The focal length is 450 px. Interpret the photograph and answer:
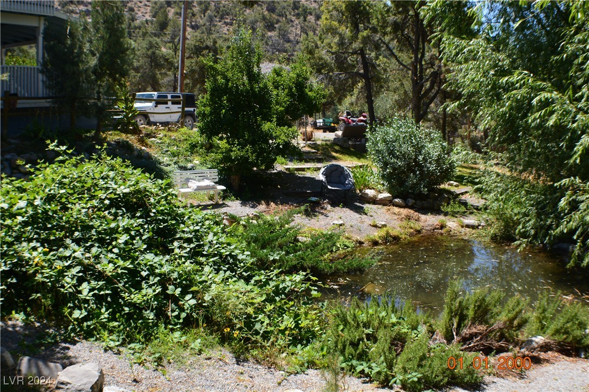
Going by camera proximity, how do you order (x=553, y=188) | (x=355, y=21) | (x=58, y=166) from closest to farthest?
(x=58, y=166) < (x=553, y=188) < (x=355, y=21)

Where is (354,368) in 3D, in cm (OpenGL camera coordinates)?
(64, -185, -484)

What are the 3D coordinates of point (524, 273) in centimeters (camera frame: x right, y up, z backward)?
(480, -162, -945)

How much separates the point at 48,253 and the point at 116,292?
828 mm

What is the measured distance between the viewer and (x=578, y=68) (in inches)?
340

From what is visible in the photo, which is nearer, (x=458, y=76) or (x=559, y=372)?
(x=559, y=372)

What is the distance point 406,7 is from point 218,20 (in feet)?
123

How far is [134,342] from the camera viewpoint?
4598mm

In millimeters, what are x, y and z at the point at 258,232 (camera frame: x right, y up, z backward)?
(-629, -648, -7949)

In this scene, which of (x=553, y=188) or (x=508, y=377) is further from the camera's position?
(x=553, y=188)

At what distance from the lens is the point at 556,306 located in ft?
19.4

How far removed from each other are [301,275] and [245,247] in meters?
0.95

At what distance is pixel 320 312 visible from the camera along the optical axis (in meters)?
6.26

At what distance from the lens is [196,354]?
183 inches

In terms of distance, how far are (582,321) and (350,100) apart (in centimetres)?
3493

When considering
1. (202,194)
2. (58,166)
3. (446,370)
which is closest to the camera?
(446,370)

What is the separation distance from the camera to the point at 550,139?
9.17m

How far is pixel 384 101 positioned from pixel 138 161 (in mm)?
24347

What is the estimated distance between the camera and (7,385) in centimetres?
333

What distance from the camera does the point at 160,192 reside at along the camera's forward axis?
6.33 metres

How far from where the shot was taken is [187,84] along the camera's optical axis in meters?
36.1

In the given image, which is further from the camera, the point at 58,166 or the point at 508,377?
the point at 58,166

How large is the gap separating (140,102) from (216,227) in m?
16.9
